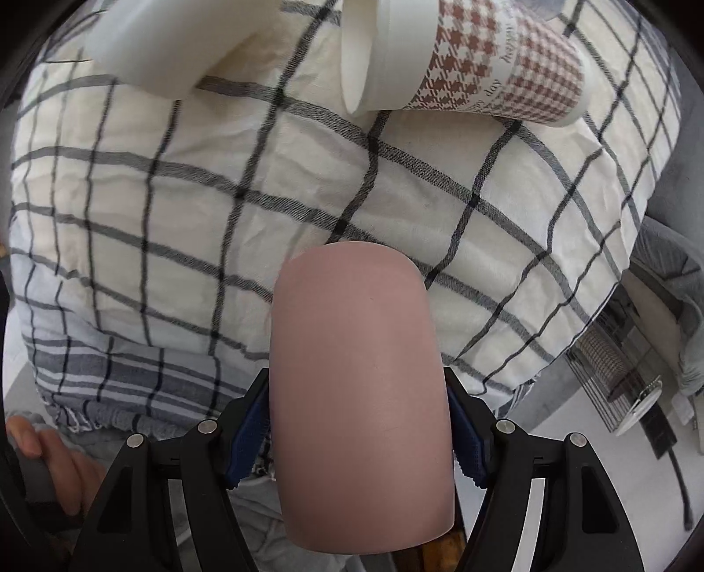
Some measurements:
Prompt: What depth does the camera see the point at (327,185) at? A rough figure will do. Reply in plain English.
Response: The camera's distance to the point at (327,185) comes out to 12 centimetres.

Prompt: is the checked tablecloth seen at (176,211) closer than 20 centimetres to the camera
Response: Yes.

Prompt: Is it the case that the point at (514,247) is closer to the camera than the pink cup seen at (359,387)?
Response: No.

